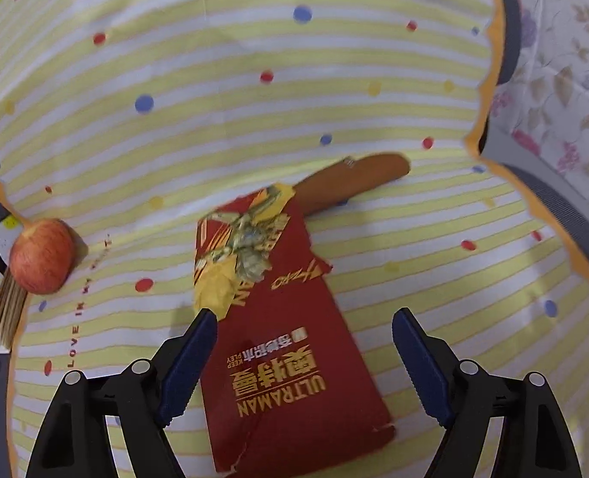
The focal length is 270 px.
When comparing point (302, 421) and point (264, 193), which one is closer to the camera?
point (302, 421)

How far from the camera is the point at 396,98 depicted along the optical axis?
0.695 ft

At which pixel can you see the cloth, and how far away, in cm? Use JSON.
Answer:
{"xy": [216, 79], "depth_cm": 16.6}

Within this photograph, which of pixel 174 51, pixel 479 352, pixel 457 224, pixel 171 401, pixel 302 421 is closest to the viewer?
pixel 171 401

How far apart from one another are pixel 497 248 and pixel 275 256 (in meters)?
0.170

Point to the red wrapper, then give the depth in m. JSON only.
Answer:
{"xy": [293, 372], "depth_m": 0.105}

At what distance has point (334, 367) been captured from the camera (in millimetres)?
101

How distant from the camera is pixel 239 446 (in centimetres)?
8.8

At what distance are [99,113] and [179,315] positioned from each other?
16.6cm

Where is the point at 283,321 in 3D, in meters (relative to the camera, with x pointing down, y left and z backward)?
(0.040, 0.005, -0.124)

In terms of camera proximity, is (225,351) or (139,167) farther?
(139,167)

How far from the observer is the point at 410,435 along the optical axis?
0.094 meters

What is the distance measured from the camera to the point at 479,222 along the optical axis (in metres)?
0.185

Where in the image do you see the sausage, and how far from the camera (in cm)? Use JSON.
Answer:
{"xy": [358, 178], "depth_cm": 22.0}

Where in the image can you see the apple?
[41,255]

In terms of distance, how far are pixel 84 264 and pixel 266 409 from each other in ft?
0.768

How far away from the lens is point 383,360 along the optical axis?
0.124 metres

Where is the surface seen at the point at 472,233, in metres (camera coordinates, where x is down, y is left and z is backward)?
(-0.005, -0.143, -0.179)

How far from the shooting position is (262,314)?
130mm

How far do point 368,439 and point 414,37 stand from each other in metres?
0.285

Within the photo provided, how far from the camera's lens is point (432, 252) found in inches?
6.75
